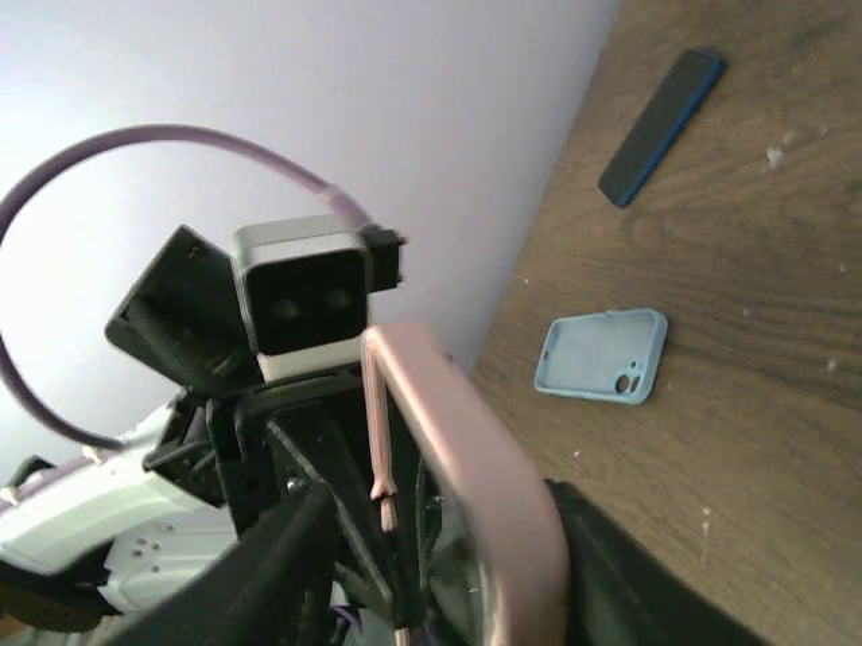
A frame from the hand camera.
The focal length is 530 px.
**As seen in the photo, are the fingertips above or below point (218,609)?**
above

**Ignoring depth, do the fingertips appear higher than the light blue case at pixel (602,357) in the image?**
no

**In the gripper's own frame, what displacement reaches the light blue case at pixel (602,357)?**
14.5 cm to the right, 14.8 cm down, 33.0 cm forward

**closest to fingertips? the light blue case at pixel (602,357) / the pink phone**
pink phone

